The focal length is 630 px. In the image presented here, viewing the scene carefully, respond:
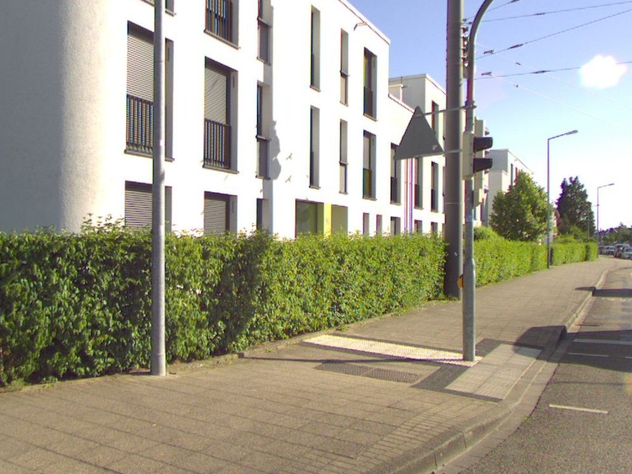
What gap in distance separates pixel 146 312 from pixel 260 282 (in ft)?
7.19

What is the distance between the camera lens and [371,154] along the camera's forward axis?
2417 cm

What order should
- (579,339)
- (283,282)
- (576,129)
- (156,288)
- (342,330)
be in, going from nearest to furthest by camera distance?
(156,288), (283,282), (342,330), (579,339), (576,129)

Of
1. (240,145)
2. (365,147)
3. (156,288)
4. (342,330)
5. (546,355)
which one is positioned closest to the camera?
(156,288)

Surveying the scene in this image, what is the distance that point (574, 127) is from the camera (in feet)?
145

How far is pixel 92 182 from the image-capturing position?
10.4 m

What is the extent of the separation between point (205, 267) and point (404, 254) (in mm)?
7513

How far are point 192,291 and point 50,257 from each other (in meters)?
1.91

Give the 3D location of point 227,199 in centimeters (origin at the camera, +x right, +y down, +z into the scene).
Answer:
(-206, -84, 1470)

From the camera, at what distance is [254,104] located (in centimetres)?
1546

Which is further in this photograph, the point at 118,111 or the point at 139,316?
the point at 118,111

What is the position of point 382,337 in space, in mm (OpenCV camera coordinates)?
(1020, 1525, 10370)

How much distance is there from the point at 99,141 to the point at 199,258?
4.37m

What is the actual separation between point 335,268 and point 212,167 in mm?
4275

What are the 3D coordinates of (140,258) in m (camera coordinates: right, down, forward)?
(-1.86, 0.23, 6.54)

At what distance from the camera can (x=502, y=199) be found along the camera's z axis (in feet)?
155

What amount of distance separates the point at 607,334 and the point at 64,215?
980 centimetres

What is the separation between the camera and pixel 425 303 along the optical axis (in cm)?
1576

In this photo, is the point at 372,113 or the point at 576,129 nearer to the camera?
the point at 372,113

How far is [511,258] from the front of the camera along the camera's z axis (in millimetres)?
28218

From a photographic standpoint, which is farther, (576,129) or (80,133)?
(576,129)

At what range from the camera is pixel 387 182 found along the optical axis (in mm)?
25198

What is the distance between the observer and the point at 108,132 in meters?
10.6
